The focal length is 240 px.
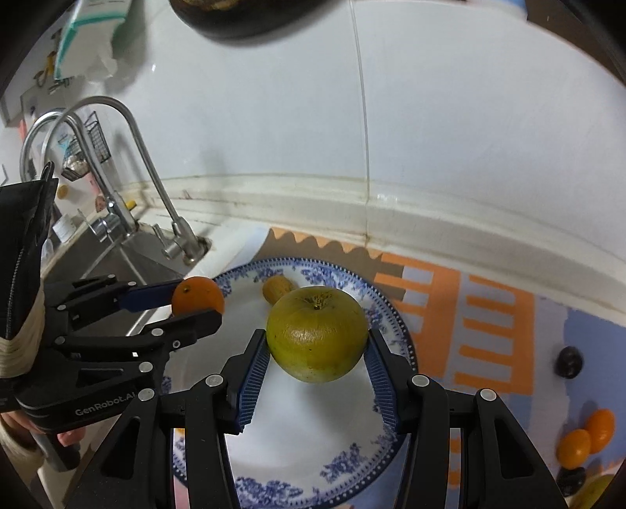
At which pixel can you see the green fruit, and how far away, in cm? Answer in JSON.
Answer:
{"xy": [317, 333], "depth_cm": 9.7}

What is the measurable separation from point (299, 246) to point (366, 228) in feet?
0.240

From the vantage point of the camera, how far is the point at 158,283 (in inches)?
6.05

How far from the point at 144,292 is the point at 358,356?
0.151 m

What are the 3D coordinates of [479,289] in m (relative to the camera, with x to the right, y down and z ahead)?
(0.149, 0.019, 0.184)

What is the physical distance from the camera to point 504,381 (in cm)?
12.7

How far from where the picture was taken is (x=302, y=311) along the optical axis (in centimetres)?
10.4

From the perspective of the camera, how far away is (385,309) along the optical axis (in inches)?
7.03

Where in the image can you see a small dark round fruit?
(569, 362)

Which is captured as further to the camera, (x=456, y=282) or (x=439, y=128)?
(x=456, y=282)

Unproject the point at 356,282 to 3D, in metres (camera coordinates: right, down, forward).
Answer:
(0.033, 0.011, 0.202)

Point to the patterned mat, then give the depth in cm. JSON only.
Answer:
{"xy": [497, 313], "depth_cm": 16.5}

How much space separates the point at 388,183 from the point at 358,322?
16.7 cm

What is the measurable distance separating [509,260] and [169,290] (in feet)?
1.005

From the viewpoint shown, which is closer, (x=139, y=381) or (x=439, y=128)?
(x=139, y=381)

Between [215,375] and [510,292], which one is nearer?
[215,375]

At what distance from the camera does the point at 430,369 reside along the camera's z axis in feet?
0.492

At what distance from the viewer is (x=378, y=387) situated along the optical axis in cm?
8.8

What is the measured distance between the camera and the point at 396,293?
7.84 inches

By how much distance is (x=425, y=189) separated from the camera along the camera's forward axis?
0.204m
